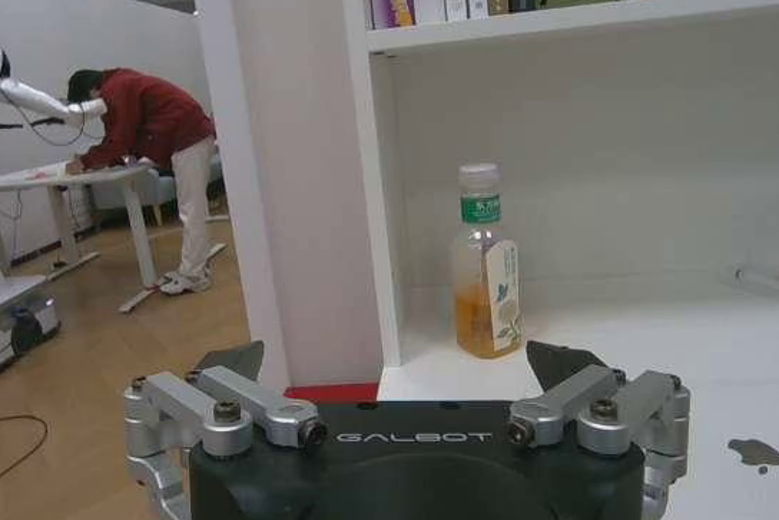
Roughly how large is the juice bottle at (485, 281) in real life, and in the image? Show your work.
Real size ≈ 20.3 cm
Opposite edges: (478, 165), (490, 357)
Apparent size = sqrt((490 - 478)^2 + (357 - 165)^2) = 192 px
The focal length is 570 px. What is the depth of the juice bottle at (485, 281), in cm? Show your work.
Distance = focal length * real size / apparent size = 570 * 20.3 / 192 = 60.3 cm
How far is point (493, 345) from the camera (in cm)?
59.3
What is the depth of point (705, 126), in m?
0.722
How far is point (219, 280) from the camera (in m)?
3.376
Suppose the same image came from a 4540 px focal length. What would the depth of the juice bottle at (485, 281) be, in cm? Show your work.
Distance = focal length * real size / apparent size = 4540 * 20.3 / 192 = 480.0 cm
